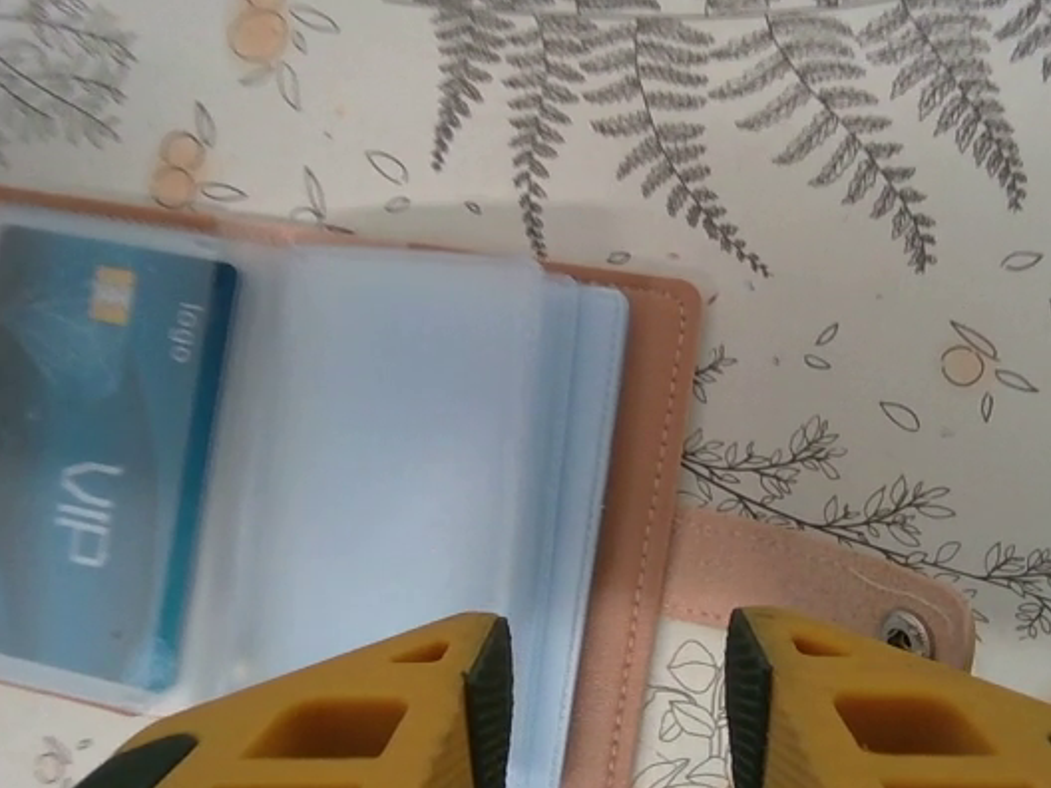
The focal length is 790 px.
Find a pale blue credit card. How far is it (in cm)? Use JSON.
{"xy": [102, 331], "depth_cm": 15.9}
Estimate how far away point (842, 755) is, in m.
0.061
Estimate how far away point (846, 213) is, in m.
0.146
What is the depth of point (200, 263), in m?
0.154
